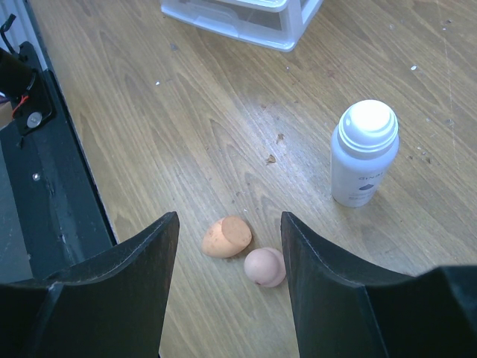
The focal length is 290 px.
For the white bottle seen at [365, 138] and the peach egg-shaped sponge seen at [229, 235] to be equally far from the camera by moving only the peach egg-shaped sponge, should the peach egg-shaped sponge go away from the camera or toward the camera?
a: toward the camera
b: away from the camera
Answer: a
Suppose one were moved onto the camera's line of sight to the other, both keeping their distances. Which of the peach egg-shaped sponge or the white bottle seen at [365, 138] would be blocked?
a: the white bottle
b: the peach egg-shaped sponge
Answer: b
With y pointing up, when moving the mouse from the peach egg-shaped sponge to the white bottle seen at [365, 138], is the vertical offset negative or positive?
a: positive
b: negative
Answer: a
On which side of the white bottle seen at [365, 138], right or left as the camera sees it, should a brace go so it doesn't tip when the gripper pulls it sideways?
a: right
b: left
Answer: b
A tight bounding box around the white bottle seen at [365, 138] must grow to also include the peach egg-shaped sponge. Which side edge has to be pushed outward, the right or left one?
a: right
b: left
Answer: b
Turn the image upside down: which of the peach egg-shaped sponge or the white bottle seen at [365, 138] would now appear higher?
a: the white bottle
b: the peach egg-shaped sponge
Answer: b
